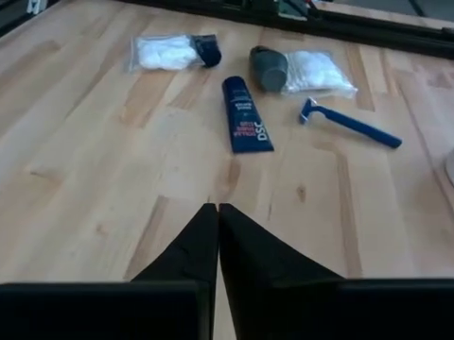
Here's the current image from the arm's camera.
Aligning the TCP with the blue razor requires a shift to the right.
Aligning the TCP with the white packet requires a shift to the right.
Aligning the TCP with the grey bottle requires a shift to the right.
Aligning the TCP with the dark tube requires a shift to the right.
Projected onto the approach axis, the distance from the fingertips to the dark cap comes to 35.7 centimetres.
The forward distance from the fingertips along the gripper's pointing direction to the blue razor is 25.2 centimetres.
